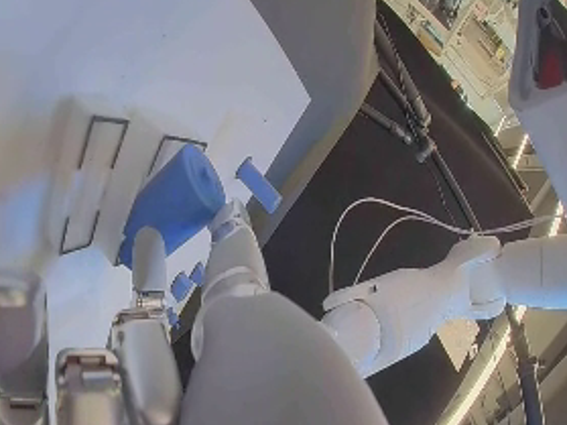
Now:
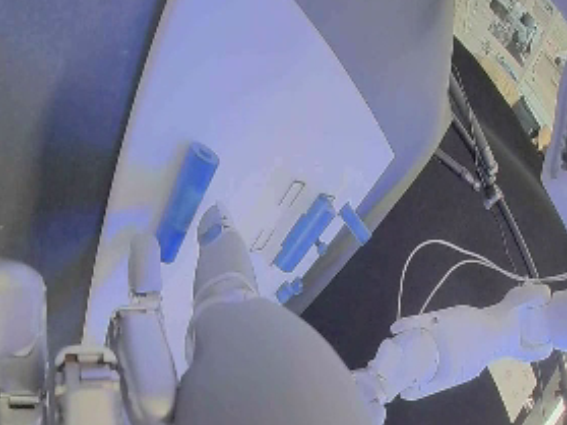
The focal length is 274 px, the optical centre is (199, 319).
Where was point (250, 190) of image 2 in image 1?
[20, 159]
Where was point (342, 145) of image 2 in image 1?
[213, 66]
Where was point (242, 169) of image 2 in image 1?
out of view
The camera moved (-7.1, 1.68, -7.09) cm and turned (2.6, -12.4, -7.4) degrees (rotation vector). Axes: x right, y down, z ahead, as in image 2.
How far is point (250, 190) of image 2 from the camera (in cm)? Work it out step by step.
Match in image 1: (20, 159)
Lens distortion: too large to triangulate
Depth by eye ≈ 16.3 cm
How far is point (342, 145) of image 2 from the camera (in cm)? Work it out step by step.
Match in image 1: (213, 66)
Lens distortion: too large to triangulate
Depth by eye ≈ 19.2 cm
